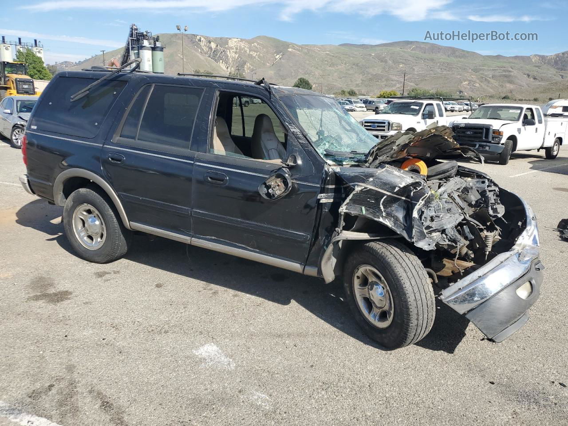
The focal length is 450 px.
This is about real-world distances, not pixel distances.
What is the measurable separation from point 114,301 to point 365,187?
8.19ft

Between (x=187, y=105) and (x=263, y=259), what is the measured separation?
1.61 m

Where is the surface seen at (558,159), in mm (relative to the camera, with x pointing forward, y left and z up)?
(16438, -10067, 1978)

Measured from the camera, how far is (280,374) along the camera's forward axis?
3.13 meters

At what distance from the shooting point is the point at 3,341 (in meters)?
3.38

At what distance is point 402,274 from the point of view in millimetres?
3221

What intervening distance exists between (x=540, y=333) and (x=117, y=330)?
351cm

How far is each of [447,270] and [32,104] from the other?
1529 cm

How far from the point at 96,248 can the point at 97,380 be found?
2.16m

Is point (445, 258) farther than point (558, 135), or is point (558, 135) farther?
point (558, 135)

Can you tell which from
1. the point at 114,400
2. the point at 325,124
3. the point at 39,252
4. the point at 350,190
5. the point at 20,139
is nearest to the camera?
the point at 114,400

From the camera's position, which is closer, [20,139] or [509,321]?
[509,321]

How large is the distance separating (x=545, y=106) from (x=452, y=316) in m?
25.0

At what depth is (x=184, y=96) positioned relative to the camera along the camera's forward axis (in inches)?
167

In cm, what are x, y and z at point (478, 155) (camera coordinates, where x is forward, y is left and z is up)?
(410, -178, 53)

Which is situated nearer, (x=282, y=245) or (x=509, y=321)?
(x=509, y=321)

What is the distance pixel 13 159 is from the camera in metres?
11.9

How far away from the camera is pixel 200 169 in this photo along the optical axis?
401cm

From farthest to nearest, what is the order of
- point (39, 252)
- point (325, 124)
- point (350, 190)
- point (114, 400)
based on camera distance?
point (39, 252)
point (325, 124)
point (350, 190)
point (114, 400)

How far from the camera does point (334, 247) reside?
352 cm

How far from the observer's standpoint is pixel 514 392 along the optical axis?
9.92 ft

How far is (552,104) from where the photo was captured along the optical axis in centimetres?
2300

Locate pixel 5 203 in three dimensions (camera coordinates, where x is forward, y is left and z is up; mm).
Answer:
(7340, 4568, 156)
